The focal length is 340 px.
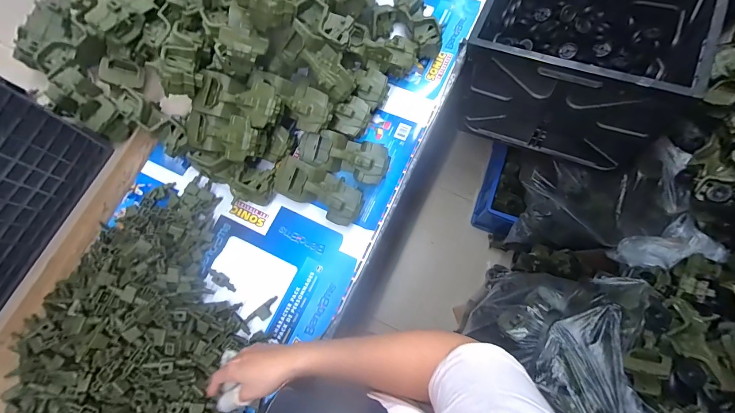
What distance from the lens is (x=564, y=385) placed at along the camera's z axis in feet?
2.342

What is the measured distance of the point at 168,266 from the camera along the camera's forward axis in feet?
1.983

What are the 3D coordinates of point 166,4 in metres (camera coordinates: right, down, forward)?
(-0.440, -0.443, 0.748)

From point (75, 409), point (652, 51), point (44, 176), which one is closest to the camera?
point (75, 409)

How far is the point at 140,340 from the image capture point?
1.820 ft

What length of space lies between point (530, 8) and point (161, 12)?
964mm

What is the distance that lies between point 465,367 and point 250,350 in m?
0.268

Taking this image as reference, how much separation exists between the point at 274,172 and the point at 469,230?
976 millimetres

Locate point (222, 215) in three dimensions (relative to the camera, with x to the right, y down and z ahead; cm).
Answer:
(-29.6, 1.9, 69.9)

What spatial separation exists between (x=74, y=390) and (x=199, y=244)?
281mm

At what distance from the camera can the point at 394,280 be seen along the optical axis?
144.8 centimetres

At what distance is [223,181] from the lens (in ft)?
2.245

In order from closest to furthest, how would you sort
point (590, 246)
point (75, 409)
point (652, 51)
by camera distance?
point (75, 409) → point (652, 51) → point (590, 246)

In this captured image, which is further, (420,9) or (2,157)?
(420,9)

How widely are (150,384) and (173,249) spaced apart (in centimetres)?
22.3

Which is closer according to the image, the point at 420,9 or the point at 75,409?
the point at 75,409

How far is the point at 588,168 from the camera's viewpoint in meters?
0.955

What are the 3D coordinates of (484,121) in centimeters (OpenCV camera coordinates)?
(33.2, -24.0, 96.5)

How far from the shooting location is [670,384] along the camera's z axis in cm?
66.0

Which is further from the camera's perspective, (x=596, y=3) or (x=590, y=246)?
(x=590, y=246)

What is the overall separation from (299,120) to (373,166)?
0.531 feet

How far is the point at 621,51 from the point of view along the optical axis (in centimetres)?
94.4

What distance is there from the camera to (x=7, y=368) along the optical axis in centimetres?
61.5
